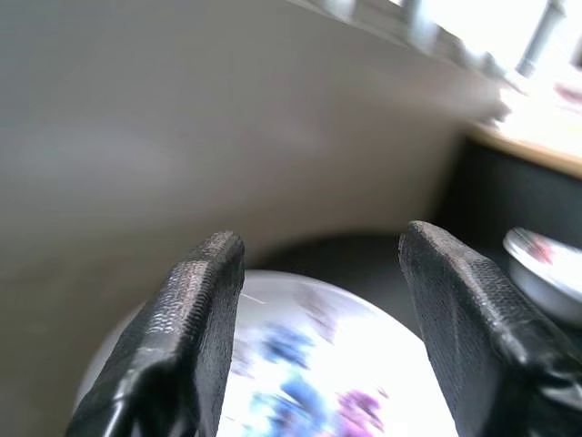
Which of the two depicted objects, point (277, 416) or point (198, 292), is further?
point (277, 416)

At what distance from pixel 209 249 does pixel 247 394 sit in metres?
0.181

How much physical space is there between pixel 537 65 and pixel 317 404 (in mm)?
912

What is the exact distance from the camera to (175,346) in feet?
0.187

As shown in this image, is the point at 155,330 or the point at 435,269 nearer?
the point at 155,330

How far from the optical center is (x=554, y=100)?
69.5 centimetres

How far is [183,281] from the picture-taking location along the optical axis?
0.228 ft

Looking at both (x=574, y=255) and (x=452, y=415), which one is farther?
(x=574, y=255)

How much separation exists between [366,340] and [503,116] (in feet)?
2.294

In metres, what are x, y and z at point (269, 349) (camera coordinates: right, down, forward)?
(-0.015, 0.097, 0.265)

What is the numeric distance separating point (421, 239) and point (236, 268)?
4.7 centimetres

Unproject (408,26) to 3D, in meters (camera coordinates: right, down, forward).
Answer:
(0.190, -0.302, 0.589)

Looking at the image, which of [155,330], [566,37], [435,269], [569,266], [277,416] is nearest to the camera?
[155,330]

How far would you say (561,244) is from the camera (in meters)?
0.587

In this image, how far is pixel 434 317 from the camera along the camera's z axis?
83 mm

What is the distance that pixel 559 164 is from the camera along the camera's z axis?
58.0cm

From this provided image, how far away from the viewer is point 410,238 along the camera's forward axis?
99mm

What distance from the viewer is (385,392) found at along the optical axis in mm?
246

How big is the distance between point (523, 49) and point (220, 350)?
1072 millimetres

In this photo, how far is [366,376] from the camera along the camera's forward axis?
10.09 inches

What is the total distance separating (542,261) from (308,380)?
0.414m

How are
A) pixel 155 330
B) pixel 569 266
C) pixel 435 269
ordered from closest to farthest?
1. pixel 155 330
2. pixel 435 269
3. pixel 569 266

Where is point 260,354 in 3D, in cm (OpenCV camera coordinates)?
(-2.2, 9.9, 26.0)
